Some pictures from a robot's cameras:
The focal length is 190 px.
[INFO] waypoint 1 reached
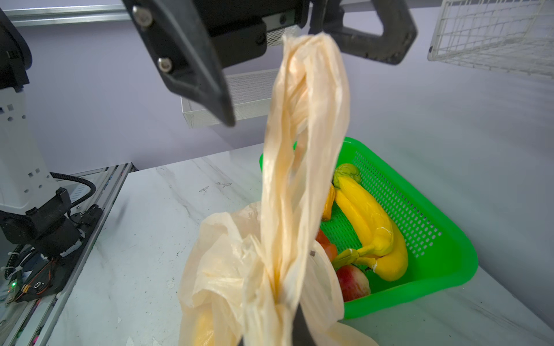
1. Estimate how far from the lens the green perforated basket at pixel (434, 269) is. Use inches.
11.6
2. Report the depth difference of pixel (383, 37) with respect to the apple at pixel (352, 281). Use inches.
-7.1
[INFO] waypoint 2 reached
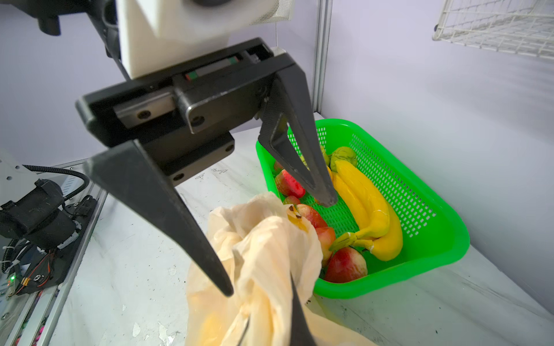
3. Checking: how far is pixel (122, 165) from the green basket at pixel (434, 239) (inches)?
15.8
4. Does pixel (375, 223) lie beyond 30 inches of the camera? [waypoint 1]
No.
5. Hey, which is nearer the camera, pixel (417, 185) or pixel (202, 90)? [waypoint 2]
pixel (202, 90)
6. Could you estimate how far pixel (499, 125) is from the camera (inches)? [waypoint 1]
11.8
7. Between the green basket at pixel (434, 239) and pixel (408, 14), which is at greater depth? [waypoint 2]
pixel (408, 14)
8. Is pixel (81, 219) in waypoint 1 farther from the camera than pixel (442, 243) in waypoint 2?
Yes.
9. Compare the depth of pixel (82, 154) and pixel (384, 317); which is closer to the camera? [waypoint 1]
pixel (384, 317)
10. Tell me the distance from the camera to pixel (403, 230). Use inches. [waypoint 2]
14.6
